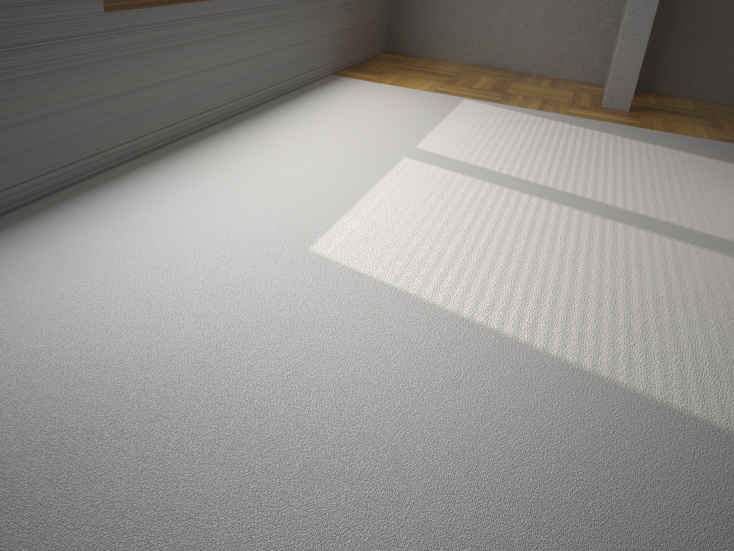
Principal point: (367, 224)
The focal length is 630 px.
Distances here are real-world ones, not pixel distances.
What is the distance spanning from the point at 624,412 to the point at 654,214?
1.54m

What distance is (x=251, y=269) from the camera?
2141 mm

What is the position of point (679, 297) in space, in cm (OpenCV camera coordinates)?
(110, 26, 224)

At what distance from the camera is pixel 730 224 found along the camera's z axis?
9.54 feet

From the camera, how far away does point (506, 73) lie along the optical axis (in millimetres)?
5733

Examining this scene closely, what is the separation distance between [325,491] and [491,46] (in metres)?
5.18

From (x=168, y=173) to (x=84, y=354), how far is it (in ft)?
4.31

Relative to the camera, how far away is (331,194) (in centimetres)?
280

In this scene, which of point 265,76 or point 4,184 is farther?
point 265,76

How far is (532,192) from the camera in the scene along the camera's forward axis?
3046mm

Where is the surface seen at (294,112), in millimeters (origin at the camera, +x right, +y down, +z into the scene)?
(-448, -699, 3941)

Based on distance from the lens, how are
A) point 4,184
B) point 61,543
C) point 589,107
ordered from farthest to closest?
1. point 589,107
2. point 4,184
3. point 61,543

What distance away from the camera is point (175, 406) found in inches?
59.8

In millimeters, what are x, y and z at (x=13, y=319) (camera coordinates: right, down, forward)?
(-986, 265, 1770)

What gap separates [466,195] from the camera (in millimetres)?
2932

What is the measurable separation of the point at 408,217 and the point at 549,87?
3239 millimetres

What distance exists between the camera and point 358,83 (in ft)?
15.8

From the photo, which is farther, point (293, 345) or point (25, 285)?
point (25, 285)

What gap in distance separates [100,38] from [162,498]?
1973mm

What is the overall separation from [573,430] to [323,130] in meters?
2.44

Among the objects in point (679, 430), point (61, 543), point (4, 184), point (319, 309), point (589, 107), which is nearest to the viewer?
point (61, 543)

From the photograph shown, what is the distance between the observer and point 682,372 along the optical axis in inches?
72.1
